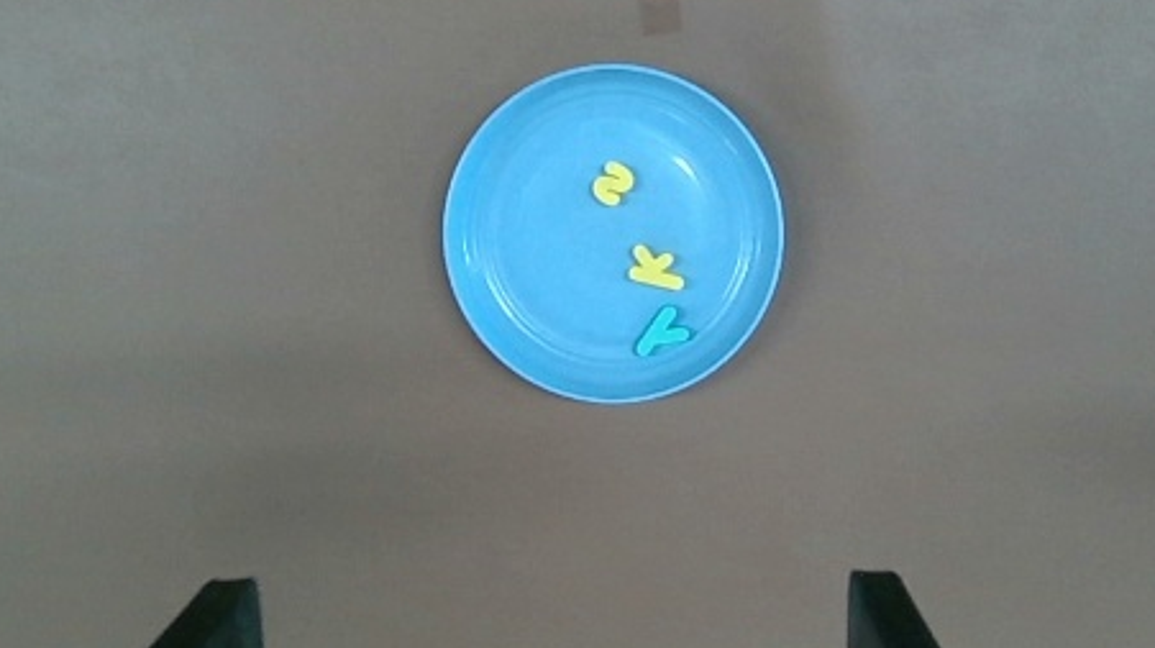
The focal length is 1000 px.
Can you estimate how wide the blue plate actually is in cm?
20.0 centimetres.

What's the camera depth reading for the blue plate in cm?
59.8 centimetres.

